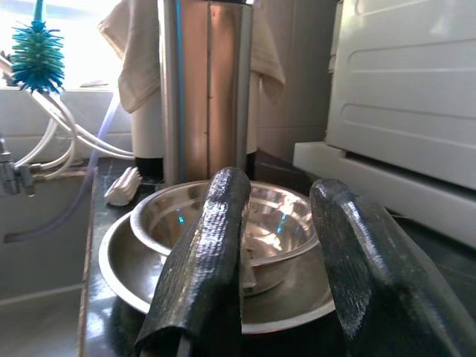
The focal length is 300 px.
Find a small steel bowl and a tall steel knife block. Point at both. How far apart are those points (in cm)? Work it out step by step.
Small steel bowl: at (280, 233), depth ≈ 26.2 cm
Tall steel knife block: at (205, 35), depth ≈ 34.0 cm
Difference in the image plane ≈ 22.4 cm
Depth difference = 34.0 − 26.2 = 7.8 cm
Straight-line distance = √(difference in the image plane² + depth difference²) = √(22.4² + 7.8²) = 23.7 cm
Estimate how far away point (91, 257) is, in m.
0.26
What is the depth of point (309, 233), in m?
0.24
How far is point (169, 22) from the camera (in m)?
0.33
